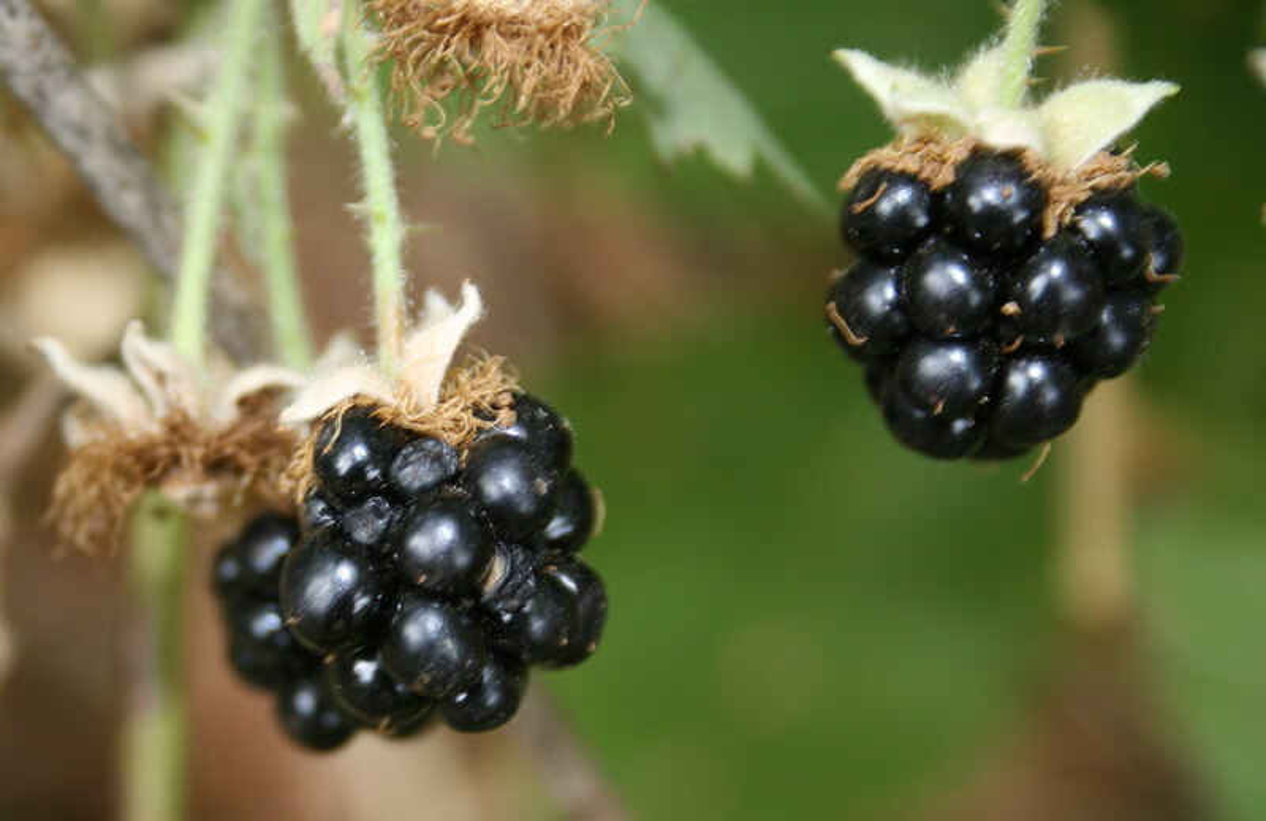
Estimate depth: the pale green sepal @ column 1095, row 116. Answer in mm. Number only.
=> 115
What's the grasp width for the plant stem @ column 277, row 203, in mm? Number only.
=> 2
how wide the ripe blackberry @ column 997, row 249 is, in mm? Number only.
=> 17
